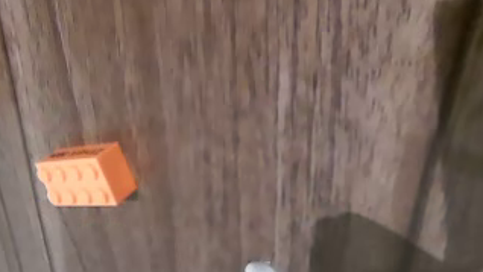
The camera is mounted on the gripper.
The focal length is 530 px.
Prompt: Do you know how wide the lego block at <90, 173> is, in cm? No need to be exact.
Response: Around 2 cm, I'd say.

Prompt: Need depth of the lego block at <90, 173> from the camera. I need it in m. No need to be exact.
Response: It's about 0.17 m away.

